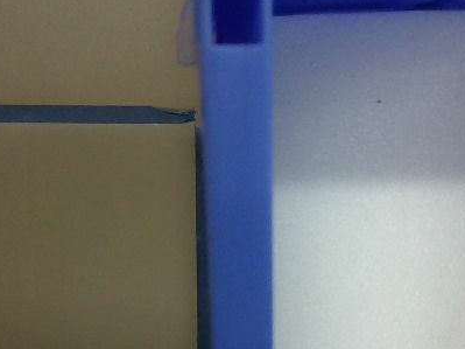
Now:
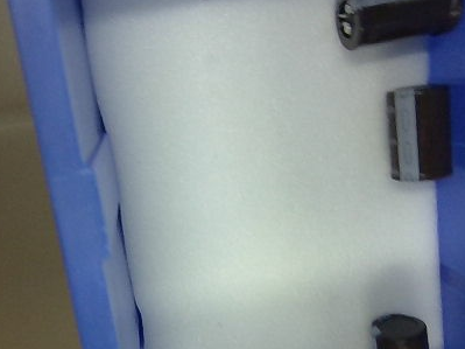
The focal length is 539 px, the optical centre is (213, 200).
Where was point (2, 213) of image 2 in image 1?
out of view
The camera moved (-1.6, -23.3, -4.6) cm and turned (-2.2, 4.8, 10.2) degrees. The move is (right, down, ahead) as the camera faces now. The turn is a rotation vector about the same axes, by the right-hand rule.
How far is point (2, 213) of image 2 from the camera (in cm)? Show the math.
Same point in image 1: out of view, so can't triangulate
Depth ≈ 29.9 cm
